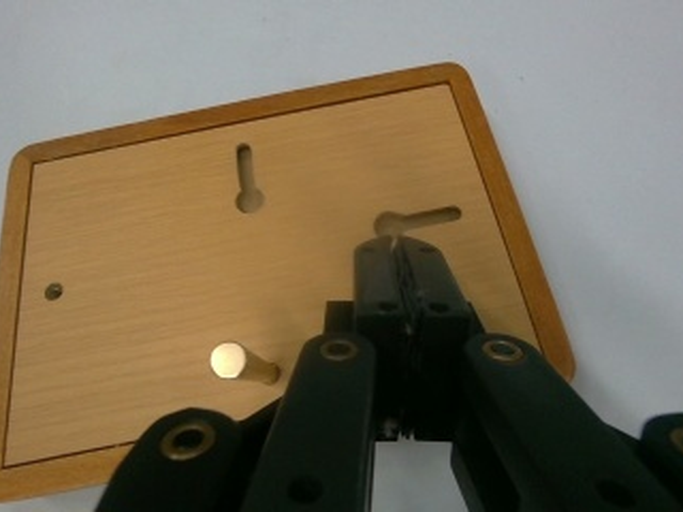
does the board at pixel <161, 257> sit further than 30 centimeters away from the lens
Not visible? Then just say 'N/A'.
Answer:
No
